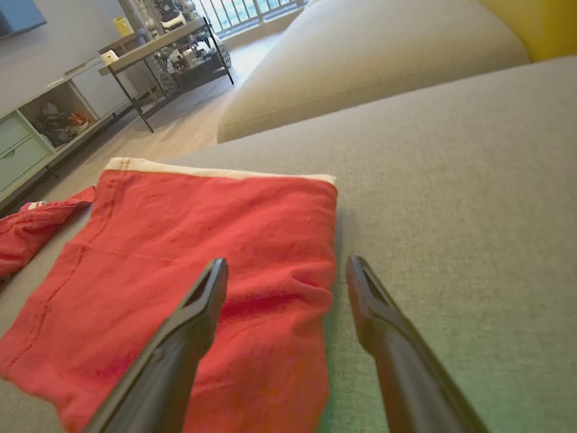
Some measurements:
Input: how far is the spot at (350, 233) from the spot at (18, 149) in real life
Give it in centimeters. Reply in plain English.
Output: The spot at (350, 233) lies at a distance from the spot at (18, 149) of about 237.9 centimeters.
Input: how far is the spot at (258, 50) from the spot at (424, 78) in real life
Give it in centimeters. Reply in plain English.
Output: The spot at (258, 50) lies at a distance from the spot at (424, 78) of about 290.9 centimeters.
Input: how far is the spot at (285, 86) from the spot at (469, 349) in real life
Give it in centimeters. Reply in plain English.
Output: The spot at (285, 86) lies at a distance from the spot at (469, 349) of about 55.4 centimeters.
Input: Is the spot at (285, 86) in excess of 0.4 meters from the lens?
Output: yes
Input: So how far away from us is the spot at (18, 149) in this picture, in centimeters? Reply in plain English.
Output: The camera sees the spot at (18, 149) at a depth of 178.3 centimeters.
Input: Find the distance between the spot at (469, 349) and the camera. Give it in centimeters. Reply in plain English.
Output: Along the camera's viewing axis, the spot at (469, 349) is 11.6 centimeters out.
